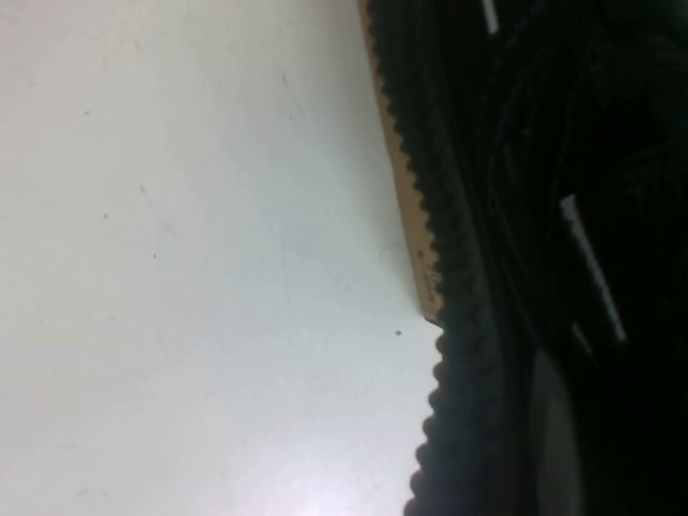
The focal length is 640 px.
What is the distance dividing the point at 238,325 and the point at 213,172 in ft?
0.30

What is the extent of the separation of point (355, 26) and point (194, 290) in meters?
0.20

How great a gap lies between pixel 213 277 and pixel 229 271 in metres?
0.01

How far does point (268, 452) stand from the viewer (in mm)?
389

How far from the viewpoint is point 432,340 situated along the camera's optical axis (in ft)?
1.46

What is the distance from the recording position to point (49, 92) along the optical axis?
0.33m

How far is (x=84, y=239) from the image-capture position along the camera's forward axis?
34.2cm

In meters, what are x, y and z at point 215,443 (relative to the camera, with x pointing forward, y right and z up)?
(0.374, -0.069, -0.103)

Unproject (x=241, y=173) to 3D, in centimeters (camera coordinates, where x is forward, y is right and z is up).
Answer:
(38.1, -5.5, 5.4)

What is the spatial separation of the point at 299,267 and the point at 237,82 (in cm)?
11.5

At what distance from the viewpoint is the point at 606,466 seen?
7.6cm

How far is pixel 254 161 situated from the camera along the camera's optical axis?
0.39m

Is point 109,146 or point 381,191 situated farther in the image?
point 381,191

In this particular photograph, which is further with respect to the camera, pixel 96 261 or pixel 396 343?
pixel 396 343

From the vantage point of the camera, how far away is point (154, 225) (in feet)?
1.18

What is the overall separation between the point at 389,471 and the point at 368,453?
22 millimetres

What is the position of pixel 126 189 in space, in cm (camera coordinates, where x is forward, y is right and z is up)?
(35.1, -11.3, 4.1)

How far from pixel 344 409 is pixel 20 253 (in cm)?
20.9

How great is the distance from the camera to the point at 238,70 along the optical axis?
1.248 feet

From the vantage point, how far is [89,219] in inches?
13.49
